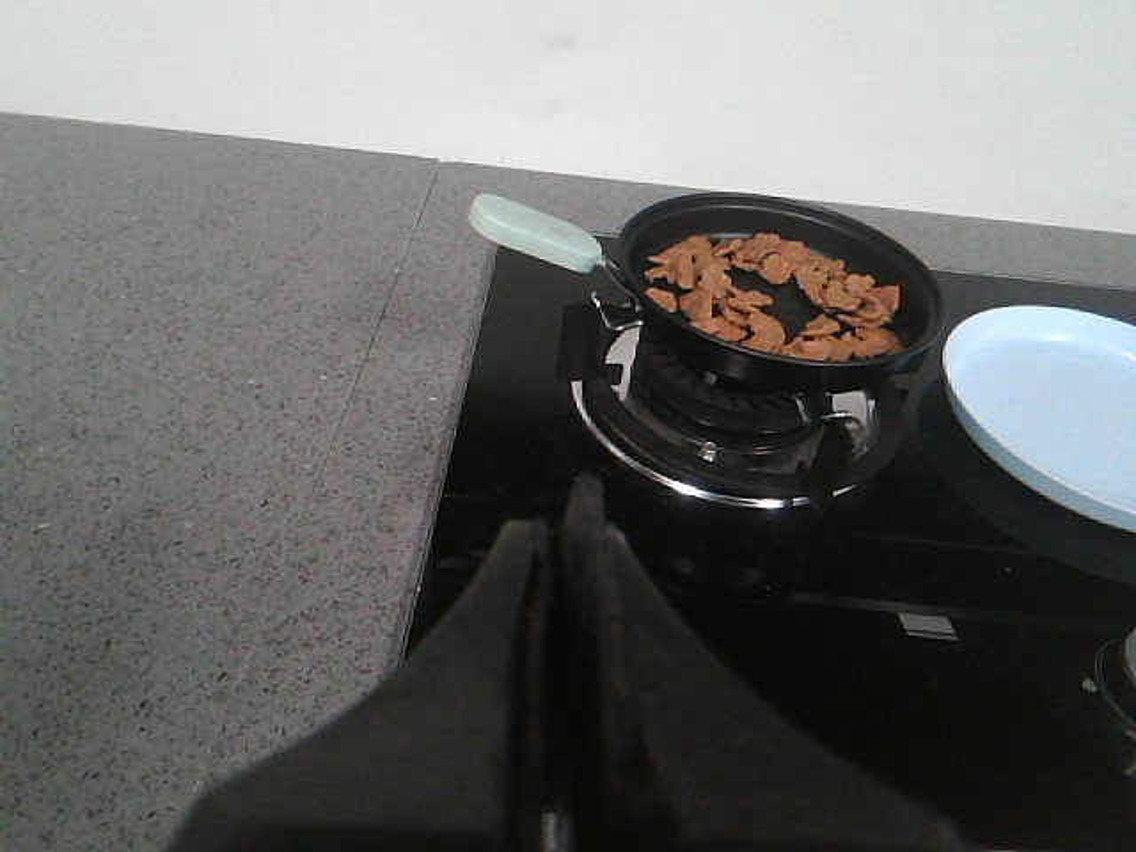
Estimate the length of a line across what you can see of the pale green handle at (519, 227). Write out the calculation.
True span ≈ 6.5 cm
Endpoints: (471, 209), (602, 260)
Span in the image = √((602 - 471)² + (260 - 209)²) = 141 px
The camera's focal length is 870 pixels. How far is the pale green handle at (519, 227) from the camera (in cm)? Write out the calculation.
Depth = focal length · true span / span in the image = 870 · 6.5 / 141 = 40.1 cm
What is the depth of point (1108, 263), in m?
0.671
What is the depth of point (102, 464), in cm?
41.8
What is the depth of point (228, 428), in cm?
44.5
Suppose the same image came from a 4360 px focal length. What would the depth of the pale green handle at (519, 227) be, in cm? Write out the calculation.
Depth = focal length · true span / span in the image = 4360 · 6.5 / 141 = 201.0 cm
